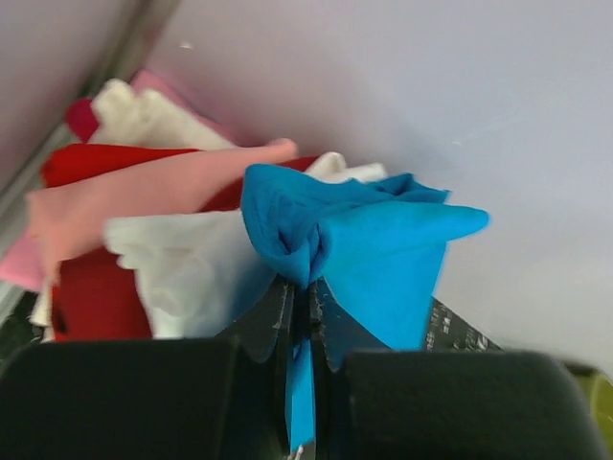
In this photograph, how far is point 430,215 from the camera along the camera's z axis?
17.7 centimetres

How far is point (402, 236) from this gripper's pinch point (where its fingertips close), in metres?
0.05

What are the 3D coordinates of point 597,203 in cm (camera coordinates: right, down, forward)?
(24.6, -2.5, 31.4)

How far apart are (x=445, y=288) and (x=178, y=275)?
531mm

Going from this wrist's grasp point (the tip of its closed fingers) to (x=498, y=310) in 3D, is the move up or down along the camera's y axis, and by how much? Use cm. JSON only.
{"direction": "down", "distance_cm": 10.7}

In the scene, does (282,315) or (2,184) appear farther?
(2,184)

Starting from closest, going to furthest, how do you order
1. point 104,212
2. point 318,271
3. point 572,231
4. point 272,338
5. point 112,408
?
point 112,408 < point 272,338 < point 318,271 < point 104,212 < point 572,231

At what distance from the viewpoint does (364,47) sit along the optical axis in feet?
0.85

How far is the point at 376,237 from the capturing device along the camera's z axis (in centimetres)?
15.8

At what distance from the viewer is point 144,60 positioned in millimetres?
353

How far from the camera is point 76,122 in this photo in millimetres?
307

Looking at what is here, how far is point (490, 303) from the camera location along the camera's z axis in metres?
0.60

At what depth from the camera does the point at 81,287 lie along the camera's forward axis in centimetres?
18.7

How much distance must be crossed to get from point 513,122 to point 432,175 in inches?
3.93

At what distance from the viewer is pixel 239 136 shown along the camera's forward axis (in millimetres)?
419

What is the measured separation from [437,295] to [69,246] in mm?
587

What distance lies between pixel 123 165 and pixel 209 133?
8.9cm

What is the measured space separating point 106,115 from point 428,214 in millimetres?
242

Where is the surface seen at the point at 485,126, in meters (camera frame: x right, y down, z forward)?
(0.136, -0.082, 0.284)

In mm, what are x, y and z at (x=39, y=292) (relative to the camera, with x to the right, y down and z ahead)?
(-222, 49, 306)

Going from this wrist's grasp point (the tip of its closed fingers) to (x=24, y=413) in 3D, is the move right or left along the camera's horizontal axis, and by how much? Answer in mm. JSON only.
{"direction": "left", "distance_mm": 21}

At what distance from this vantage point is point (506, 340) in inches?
29.14

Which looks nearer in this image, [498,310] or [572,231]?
[572,231]

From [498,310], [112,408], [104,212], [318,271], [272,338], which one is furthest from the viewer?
[498,310]

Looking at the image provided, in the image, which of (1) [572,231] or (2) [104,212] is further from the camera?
(1) [572,231]

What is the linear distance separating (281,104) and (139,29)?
132 mm

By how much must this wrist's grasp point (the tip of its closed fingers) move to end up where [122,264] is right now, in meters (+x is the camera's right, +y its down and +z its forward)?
(-0.089, -0.004, 0.031)
